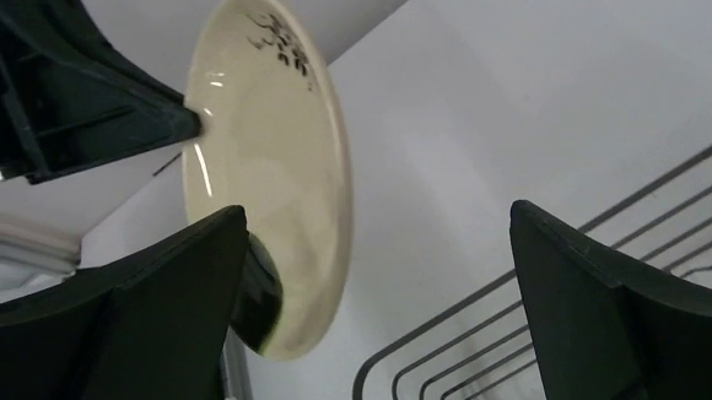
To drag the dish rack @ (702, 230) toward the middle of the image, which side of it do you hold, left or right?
left

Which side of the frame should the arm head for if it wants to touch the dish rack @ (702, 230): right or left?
right

